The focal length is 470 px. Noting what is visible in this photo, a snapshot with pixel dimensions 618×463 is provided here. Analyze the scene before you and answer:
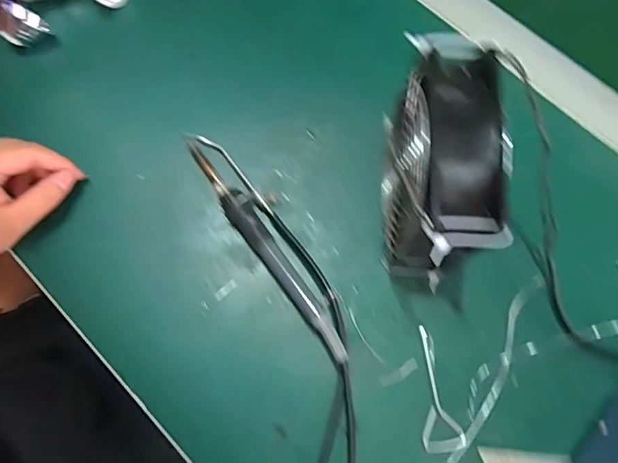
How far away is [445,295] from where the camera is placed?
0.358 m

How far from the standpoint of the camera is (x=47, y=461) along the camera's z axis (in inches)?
14.03

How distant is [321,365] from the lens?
339 mm

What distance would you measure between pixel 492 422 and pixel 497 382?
0.091 ft

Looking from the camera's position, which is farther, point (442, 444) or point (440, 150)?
point (442, 444)

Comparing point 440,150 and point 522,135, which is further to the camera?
point 522,135

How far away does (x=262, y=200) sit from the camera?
0.362 m

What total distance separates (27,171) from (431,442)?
0.349m

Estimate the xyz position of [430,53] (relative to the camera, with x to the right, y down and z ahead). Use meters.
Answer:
(0.071, -0.105, 0.281)

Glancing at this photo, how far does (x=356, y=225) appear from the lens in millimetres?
369

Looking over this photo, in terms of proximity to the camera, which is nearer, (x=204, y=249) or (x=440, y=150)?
(x=440, y=150)

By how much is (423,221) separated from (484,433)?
0.572 feet

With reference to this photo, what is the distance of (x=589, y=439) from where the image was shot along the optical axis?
0.332m

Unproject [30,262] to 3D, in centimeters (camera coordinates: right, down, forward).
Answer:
(-21.9, 2.4, 35.4)

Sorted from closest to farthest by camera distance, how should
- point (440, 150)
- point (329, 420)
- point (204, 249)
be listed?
point (440, 150)
point (329, 420)
point (204, 249)

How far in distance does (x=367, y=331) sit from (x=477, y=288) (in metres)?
0.089

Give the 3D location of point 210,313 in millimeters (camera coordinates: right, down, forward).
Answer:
(-75, 63, 352)

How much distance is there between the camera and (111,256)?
36.3 centimetres

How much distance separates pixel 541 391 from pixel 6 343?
46.3cm

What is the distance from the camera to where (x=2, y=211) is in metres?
0.328

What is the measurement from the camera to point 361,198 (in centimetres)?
37.2

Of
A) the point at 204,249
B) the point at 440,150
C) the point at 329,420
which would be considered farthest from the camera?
the point at 204,249

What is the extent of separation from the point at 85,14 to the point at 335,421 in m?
0.417
